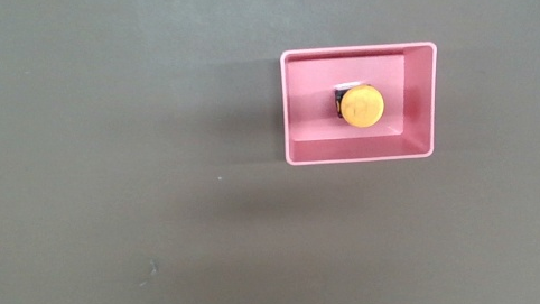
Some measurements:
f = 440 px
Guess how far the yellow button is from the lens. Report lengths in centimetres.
39.7 centimeters
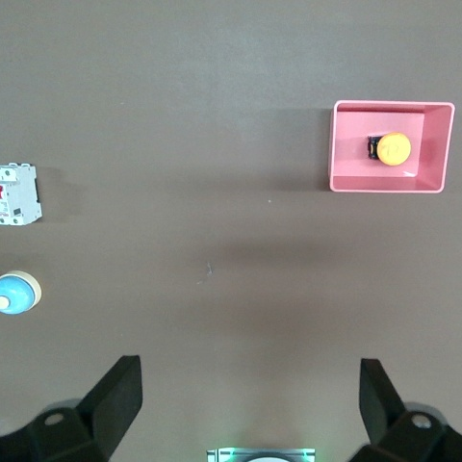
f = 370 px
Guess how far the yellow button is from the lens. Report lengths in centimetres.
43.7 centimeters
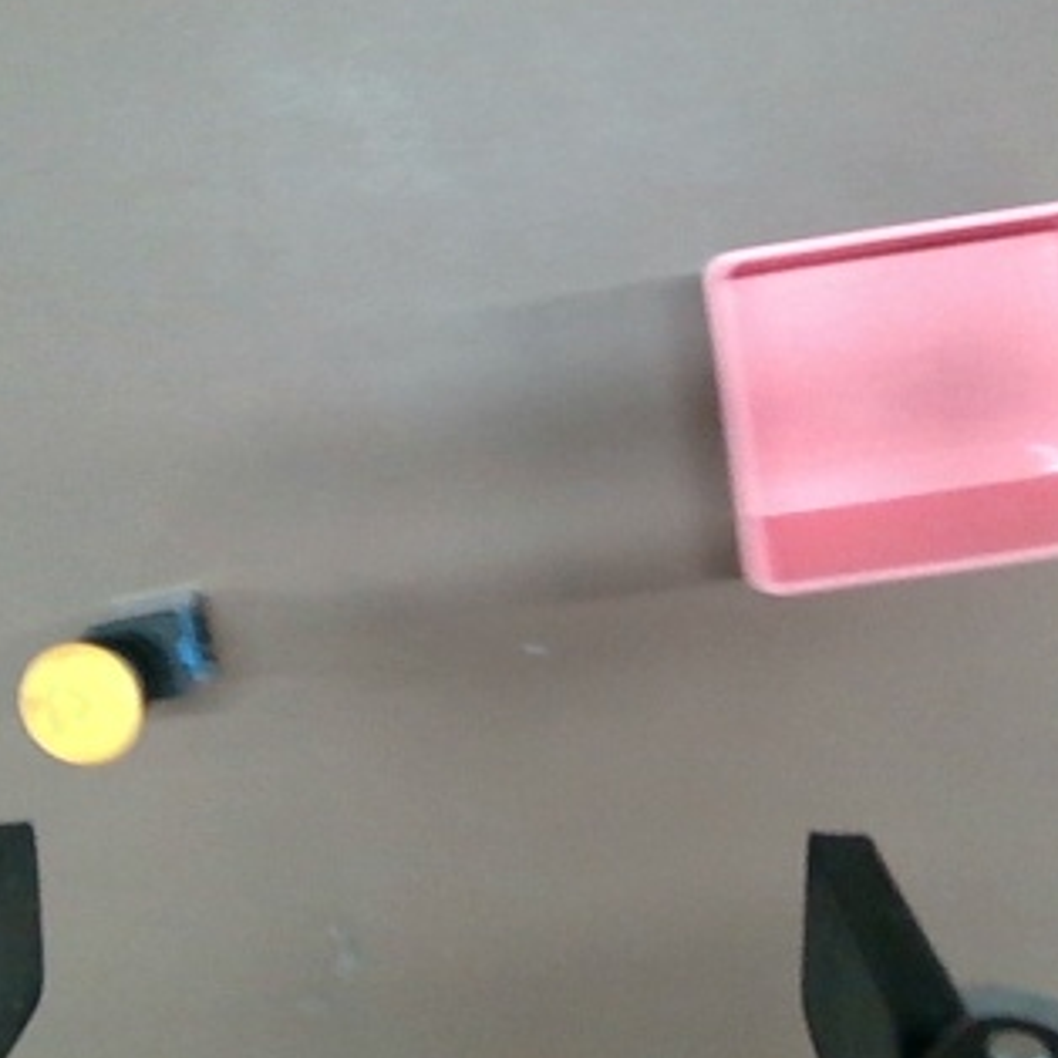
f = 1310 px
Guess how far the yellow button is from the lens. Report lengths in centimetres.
40.9 centimeters
